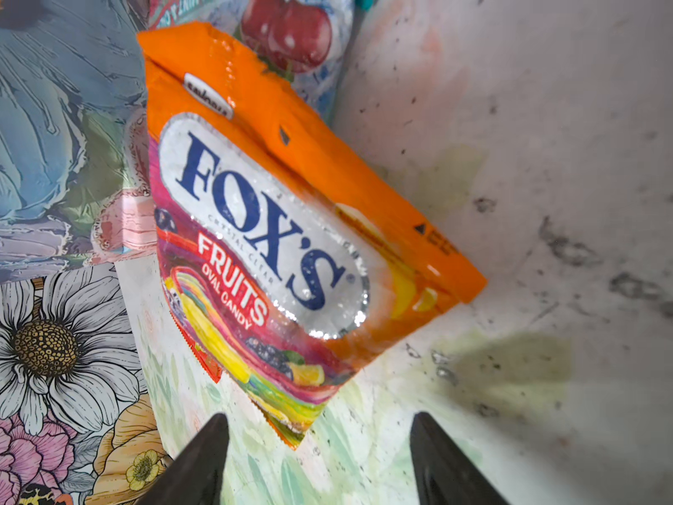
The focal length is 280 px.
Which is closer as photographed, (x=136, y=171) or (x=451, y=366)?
(x=451, y=366)

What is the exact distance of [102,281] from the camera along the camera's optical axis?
0.537 m

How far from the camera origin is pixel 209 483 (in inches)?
2.90

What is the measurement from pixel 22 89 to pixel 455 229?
0.222 meters

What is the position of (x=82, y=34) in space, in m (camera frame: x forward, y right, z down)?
(0.165, -0.152, -0.121)

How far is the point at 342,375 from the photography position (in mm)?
97

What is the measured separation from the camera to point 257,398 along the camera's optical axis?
12.6cm

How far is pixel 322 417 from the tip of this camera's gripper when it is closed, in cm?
6.5

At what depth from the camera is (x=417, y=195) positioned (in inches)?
3.74

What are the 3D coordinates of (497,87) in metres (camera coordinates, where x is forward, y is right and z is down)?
(0.077, 0.041, -0.039)

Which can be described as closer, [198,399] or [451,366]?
[451,366]

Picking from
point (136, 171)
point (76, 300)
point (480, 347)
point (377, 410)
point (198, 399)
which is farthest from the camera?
point (76, 300)

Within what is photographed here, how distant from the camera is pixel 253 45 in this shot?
0.100 meters

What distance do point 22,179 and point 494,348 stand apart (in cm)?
23.6

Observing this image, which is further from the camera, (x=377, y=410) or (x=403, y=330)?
(x=377, y=410)

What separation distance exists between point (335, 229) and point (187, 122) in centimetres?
6.3

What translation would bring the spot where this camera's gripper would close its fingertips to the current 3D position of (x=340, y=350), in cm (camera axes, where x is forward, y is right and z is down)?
(-0.4, 0.6, -2.5)

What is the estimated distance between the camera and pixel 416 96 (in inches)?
3.58

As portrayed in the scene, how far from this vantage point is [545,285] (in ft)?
0.250

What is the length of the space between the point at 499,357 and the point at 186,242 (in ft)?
0.391

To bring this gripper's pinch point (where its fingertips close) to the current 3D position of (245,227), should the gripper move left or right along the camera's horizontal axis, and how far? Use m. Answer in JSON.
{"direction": "left", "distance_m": 0.025}

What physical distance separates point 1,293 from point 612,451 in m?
0.733

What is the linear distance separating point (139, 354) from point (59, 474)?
0.210 m

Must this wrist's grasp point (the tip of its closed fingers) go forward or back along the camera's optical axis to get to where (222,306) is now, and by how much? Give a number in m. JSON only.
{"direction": "forward", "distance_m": 0.021}

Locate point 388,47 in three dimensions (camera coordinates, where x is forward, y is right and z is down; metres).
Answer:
(0.094, 0.016, -0.061)

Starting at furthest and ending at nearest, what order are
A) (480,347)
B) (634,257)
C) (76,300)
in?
1. (76,300)
2. (480,347)
3. (634,257)

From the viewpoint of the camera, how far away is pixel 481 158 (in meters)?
0.081
